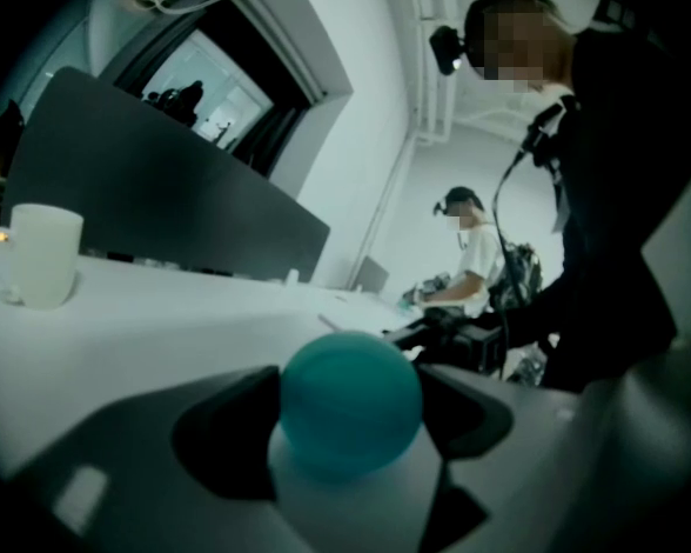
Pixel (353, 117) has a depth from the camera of 77.1 cm.
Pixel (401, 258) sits 180.5 cm from the camera.
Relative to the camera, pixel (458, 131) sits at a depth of 163.6 cm.
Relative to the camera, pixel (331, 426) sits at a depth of 6.4 cm.
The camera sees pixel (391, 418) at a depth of 6.2 cm.
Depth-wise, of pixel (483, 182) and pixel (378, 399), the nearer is pixel (378, 399).
